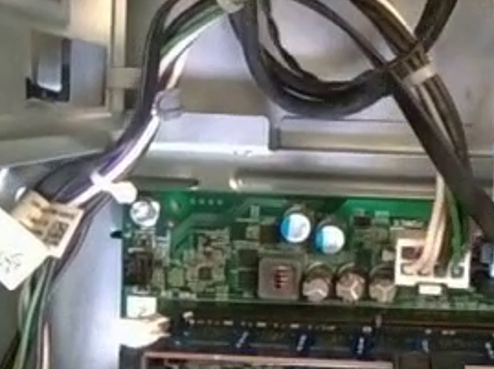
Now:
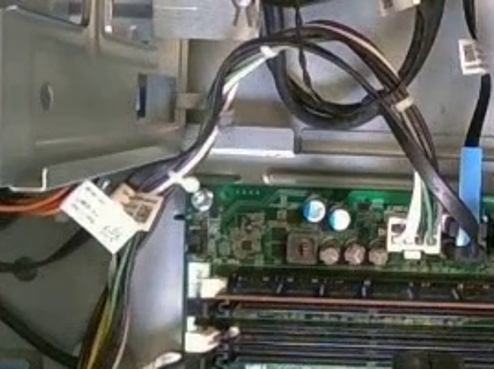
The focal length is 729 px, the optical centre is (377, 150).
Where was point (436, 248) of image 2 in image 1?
[463, 281]
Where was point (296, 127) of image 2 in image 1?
[273, 115]
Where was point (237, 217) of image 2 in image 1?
[193, 236]
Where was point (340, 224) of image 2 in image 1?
[331, 246]
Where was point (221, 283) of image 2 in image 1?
[166, 329]
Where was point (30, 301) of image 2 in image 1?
out of view
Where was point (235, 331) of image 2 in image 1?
out of view
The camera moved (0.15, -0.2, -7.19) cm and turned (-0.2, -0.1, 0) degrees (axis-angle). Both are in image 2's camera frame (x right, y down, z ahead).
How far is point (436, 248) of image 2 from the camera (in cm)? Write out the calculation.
Match in image 1: (463, 281)
Lens distortion: small
With the camera's turn undone = (463, 281) rotated by (0.2, 0.1, 0) degrees = (464, 278)
Parallax in y = 278 − 248 = 30 px
Pixels from centre = 278 − 150 = 128 px
Depth = (focal length × move down − pixels from centre × move ahead) ÷ parallax = (729 × (-0.2) − 128 × (-7.19)) ÷ 30 = (-145.8 − (-920.32)) ÷ 30 = 774.52 ÷ 30 = 25.8 cm
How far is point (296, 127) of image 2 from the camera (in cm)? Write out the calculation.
Match in image 1: (273, 115)
Lens distortion: small
With the camera's turn undone = (273, 115) rotated by (0.2, 0.1, 0) degrees = (274, 112)
Parallax in x = 274 − 296 = -22 px
Pixels from centre = 274 − 377 = -103 px
Depth = (focal length × move right − pixels from centre × move ahead) ÷ parallax = (729 × 0.15 − (-103) × (-7.19)) ÷ (-22) = (109.35 − 740.57) ÷ (-22) = -631.22 ÷ (-22) = 28.7 cm
